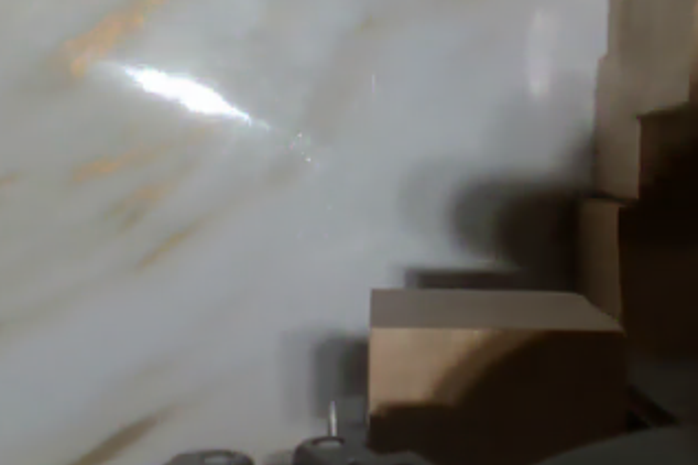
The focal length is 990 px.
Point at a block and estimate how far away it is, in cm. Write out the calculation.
Position in the image: (677, 258)
Endpoints: (679, 208), (679, 355)
Size in the image = 355 - 208 = 147 px
Real size ~ 4.6 cm
Depth = focal length * real size / size in the image = 990 * 4.6 / 147 = 31.0 cm
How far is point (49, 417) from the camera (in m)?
0.362
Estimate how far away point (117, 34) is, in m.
0.354
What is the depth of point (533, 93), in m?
0.355
